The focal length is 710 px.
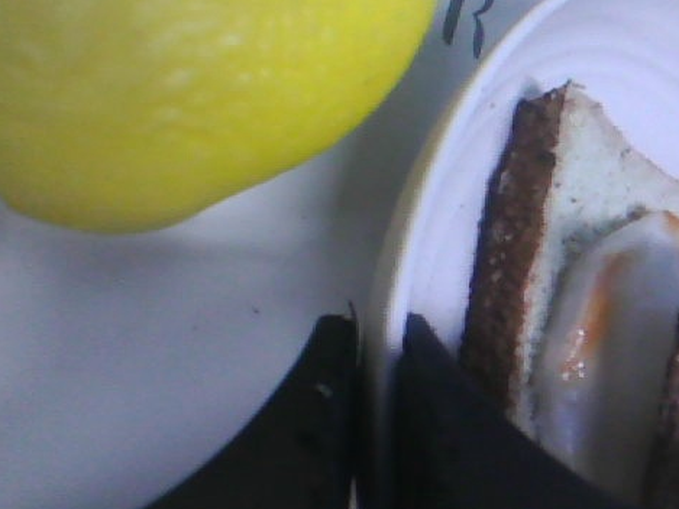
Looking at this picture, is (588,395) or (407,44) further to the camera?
(588,395)

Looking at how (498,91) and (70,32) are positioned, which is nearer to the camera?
(70,32)

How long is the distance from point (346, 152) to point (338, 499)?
0.320 feet

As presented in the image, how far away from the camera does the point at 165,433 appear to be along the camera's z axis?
0.14m

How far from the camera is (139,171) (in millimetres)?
88

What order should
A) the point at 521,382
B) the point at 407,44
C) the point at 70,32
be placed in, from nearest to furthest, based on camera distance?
the point at 70,32 < the point at 407,44 < the point at 521,382

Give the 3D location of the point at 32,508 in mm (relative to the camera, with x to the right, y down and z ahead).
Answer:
(-49, 40, 121)

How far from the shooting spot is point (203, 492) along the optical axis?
0.07 meters

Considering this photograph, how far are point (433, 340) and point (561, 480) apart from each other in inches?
1.48

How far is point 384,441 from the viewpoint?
0.11m

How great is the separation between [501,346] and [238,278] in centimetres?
5.5

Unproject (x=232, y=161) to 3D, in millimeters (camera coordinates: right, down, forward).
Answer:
(-14, -12, 91)

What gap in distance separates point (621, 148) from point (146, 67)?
0.11 m

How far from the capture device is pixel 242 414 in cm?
14.6

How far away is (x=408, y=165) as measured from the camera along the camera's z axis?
17.9cm

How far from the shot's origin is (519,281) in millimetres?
141

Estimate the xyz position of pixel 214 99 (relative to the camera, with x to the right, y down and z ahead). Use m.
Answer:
(-0.015, -0.019, 0.085)

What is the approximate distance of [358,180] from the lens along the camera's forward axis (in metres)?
0.17

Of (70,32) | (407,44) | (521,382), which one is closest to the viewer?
(70,32)

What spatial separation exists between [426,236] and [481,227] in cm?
1.7

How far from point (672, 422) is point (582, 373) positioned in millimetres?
20

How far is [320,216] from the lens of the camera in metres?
0.16
